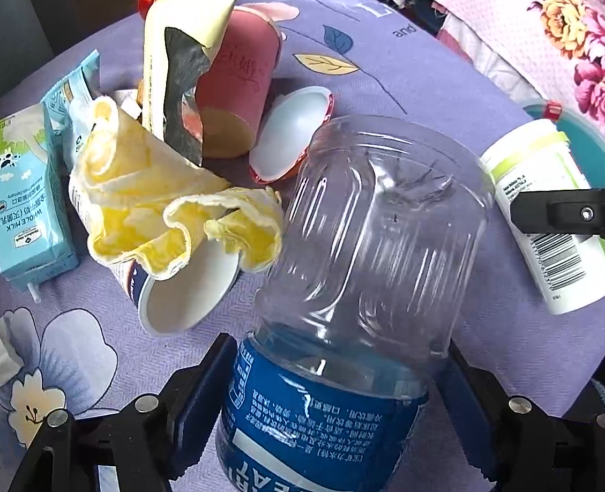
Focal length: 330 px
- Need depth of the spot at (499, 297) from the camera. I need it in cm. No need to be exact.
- Roughly 16 centimeters.
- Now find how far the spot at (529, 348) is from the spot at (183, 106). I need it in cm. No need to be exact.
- It comes to 21 centimeters.
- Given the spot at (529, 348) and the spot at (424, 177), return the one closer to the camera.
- Should be the spot at (424, 177).
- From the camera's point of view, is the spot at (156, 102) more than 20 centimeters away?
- no
